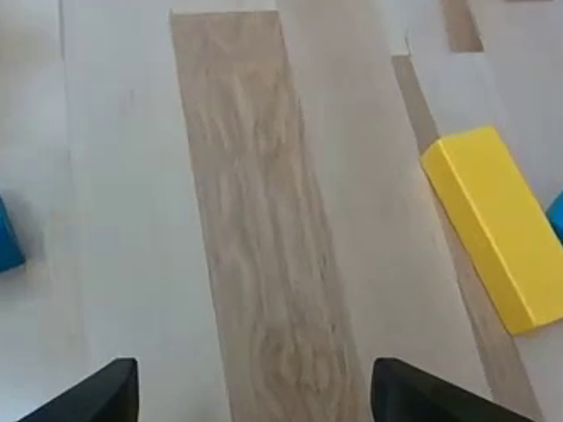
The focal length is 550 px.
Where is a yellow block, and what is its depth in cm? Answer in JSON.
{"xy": [526, 270], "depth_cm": 18.5}
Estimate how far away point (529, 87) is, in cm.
23.0
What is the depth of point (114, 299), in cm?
18.3
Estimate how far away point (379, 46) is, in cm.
22.8
